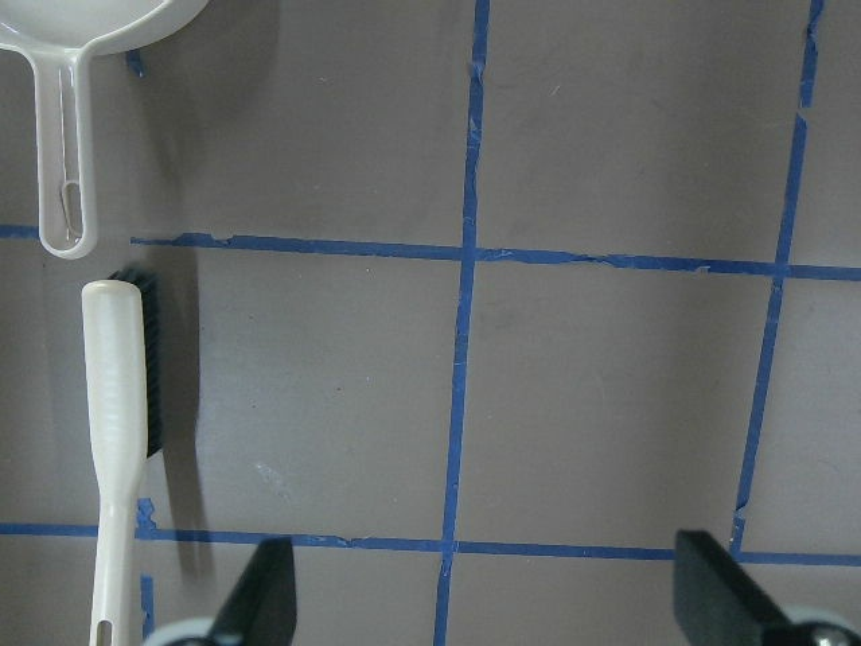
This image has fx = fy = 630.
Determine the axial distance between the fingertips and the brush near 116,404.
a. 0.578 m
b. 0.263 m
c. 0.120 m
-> b
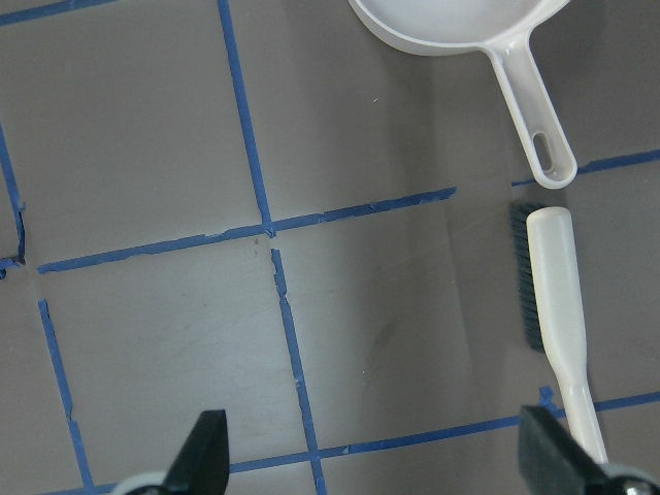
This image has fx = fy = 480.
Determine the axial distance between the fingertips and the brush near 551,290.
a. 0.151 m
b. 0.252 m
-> b
